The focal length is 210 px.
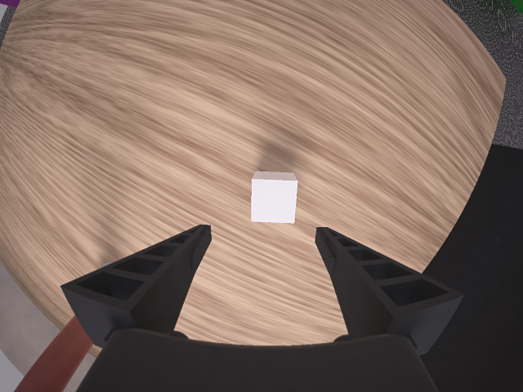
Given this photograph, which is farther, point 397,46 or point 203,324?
point 203,324

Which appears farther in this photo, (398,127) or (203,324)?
(203,324)

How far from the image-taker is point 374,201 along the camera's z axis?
220 millimetres

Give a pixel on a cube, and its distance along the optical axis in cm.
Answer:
(273,197), 18.4 cm

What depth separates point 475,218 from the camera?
34.6 centimetres

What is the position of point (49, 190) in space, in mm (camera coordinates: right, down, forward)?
(-372, -9, 242)

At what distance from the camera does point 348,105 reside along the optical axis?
19.2cm

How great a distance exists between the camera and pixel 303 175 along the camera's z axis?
0.22 m

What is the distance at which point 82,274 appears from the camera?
0.947 feet

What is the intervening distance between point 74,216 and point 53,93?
20.7 cm

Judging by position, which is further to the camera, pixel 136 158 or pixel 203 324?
pixel 203 324

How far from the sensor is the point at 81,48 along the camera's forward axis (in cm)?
17.6

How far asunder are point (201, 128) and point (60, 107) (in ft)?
0.83

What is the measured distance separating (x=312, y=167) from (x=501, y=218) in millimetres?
511

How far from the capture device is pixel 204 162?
8.57 inches

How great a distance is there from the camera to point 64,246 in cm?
27.3

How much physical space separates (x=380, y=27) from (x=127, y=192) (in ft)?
1.19

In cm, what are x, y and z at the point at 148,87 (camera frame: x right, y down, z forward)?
(-12.6, -12.2, 19.5)
